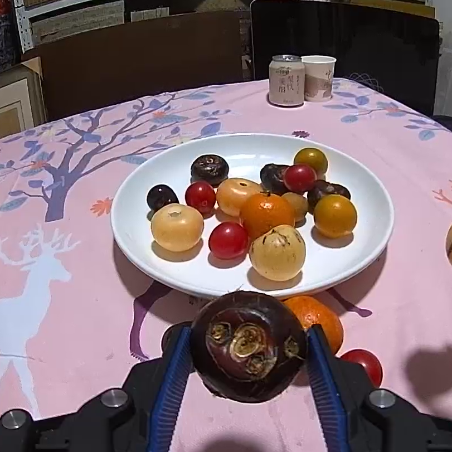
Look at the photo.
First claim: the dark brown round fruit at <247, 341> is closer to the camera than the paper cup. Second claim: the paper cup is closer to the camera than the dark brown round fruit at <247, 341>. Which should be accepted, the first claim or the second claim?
the first claim
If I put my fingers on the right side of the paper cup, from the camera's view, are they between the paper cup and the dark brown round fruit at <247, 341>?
no
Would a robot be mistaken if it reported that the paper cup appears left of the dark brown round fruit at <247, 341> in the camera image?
yes
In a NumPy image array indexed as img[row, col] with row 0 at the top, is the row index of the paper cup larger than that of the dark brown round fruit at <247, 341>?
no
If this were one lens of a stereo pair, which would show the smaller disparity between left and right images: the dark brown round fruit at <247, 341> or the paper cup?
the paper cup
